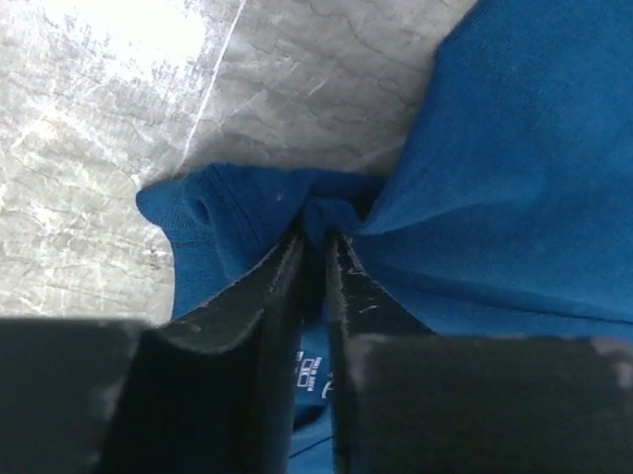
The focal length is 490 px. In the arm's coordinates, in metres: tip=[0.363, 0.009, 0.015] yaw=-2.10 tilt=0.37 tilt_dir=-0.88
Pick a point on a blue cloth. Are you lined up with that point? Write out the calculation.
Blue cloth: at (559, 199)
Spot straight below the gripper: (315, 241)
Offset right in the picture ≈ 0.076 m
Offset up in the picture ≈ 0.010 m
Picture right, in the arm's axes = (cos(yaw), sin(yaw)) = (cos(-2.10), sin(-2.10)) = (-0.505, -0.863)
Picture up, in the arm's axes = (-sin(yaw), cos(yaw)) = (0.863, -0.505)
Move = offset right × picture right + offset up × picture up = 0.076 × (-0.505, -0.863) + 0.010 × (0.863, -0.505) = (-0.030, -0.071) m
Target = tip + move = (0.363, 0.009) + (-0.030, -0.071) = (0.333, -0.062) m
Distance to move = √((-0.030)² + (-0.071)²) = 0.077 m
Lined up (within 0.02 m)? 0.077 ≥ 0.02, so no
